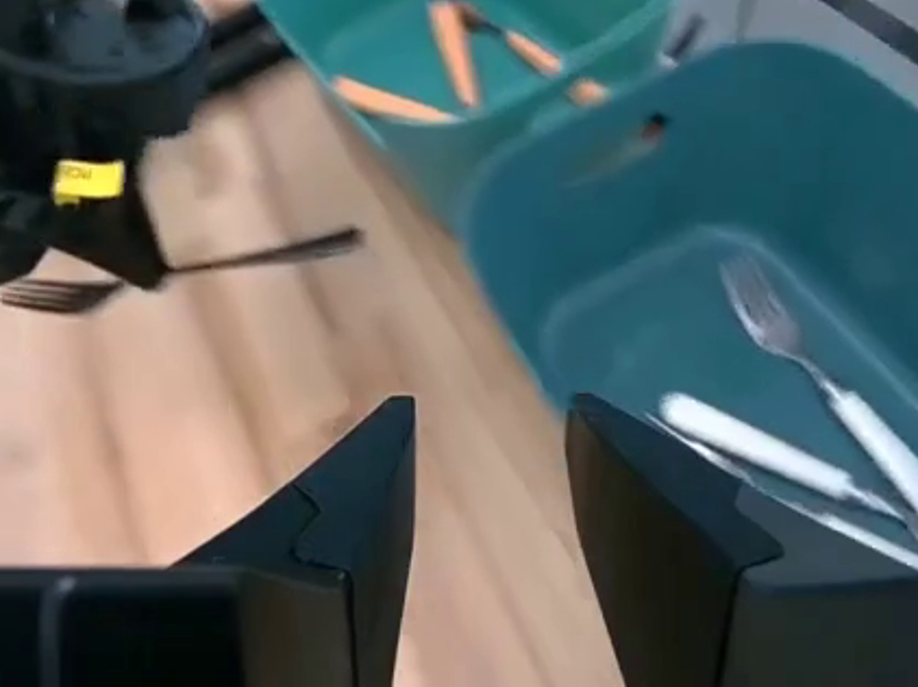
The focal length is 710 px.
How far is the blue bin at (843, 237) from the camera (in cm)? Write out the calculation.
Actual span ~ 16.1 cm
Endpoints: (784, 438), (887, 90)
Span in the image = sqrt((887 - 784)**2 + (438 - 90)**2) = 363 px
Distance from the camera = focal length * actual span / span in the image = 710 * 16.1 / 363 = 31.5 cm
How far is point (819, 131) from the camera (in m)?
0.321
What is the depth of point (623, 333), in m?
0.379
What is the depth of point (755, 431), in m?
0.335
